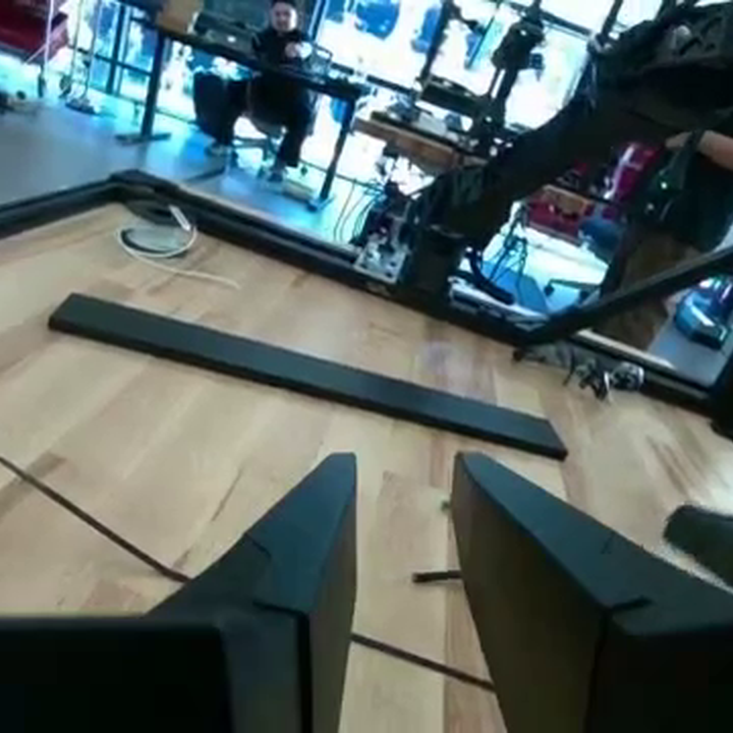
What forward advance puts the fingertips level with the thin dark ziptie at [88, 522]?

Still 16.6 cm.

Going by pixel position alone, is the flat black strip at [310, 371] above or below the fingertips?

The flat black strip at [310, 371] appears above the fingertips in the picture.

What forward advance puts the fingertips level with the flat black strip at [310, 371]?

Still 37.7 cm.

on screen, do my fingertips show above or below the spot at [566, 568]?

In the picture, the fingertips are above the spot at [566, 568].

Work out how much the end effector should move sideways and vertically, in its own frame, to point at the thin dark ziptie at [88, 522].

Shift 13.4 cm to the left and 11.3 cm down.

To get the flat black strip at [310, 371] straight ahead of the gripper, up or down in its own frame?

In the gripper's frame, the vertical direction toward the flat black strip at [310, 371] is down.

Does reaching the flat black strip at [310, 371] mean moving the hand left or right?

That's left.

